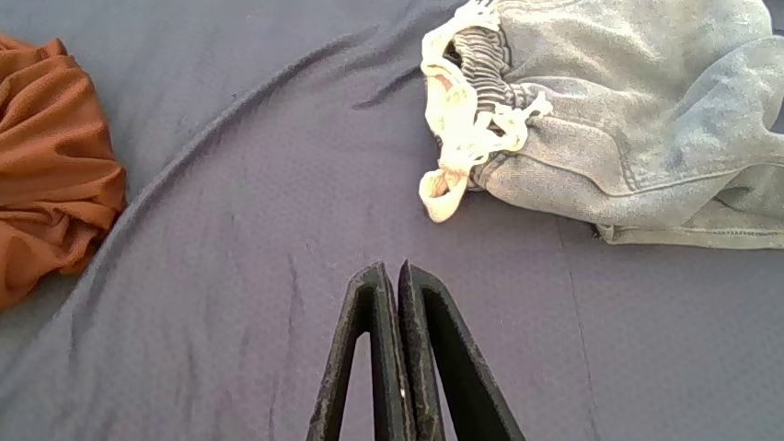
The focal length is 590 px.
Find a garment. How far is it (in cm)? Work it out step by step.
Position in the image: (605, 89)
Endpoints: (427, 109), (779, 109)
Span in pixels = 779 - 427 = 352 px
Real span ≈ 19.9 cm
Distance = focal length * real span / span in pixels = 590 * 19.9 / 352 = 33.4 cm
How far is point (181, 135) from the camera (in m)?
0.485
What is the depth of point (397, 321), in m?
0.108
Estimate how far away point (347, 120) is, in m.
0.482
